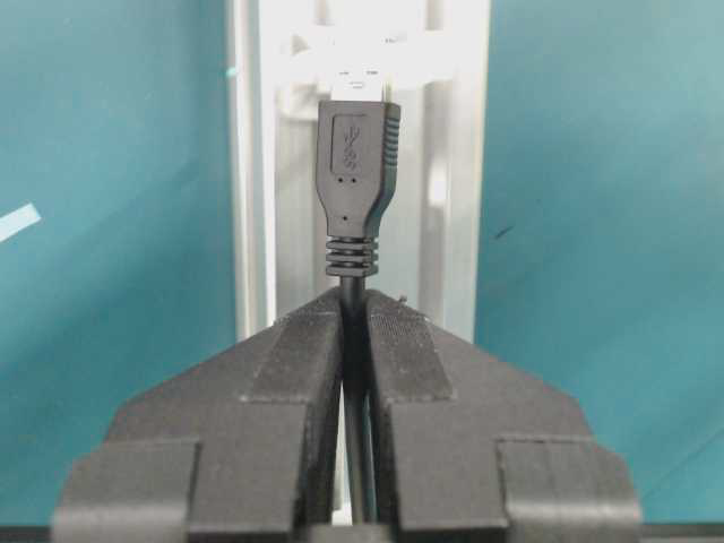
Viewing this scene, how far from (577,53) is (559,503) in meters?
0.190

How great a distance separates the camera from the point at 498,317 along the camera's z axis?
0.804 feet

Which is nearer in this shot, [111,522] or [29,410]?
[111,522]

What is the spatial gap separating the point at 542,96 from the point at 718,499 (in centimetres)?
20.5

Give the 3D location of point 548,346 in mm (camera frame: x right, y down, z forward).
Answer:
(67, 23, 258)

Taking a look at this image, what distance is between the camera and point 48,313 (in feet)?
0.589

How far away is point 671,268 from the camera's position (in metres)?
0.275

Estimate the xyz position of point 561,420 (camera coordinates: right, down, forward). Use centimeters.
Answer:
(2.5, 1.7, 8.8)

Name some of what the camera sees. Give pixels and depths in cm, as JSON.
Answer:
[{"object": "plug", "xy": [360, 158], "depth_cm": 12.8}]

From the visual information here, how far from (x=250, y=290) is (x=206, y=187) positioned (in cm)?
2.9

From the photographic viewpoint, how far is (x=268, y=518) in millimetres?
77

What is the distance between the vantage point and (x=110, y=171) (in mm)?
179

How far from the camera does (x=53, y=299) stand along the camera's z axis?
0.588 feet

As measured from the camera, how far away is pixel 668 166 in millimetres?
263

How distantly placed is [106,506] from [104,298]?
11.5cm

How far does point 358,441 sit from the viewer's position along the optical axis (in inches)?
5.40

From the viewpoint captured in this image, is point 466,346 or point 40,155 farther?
point 40,155

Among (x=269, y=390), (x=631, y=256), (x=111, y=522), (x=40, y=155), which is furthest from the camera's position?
(x=631, y=256)
